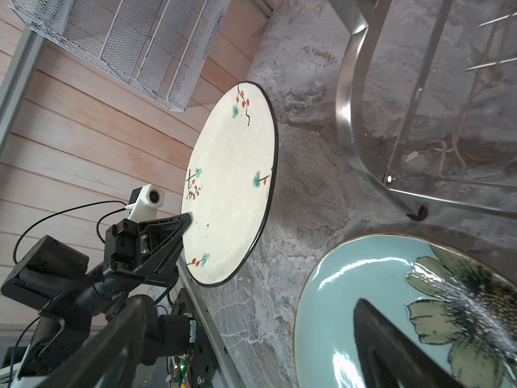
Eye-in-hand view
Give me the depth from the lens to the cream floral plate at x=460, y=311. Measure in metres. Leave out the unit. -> 0.165
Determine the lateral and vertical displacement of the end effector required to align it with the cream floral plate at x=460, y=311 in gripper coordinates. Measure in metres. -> right by 0.155, down by 0.063
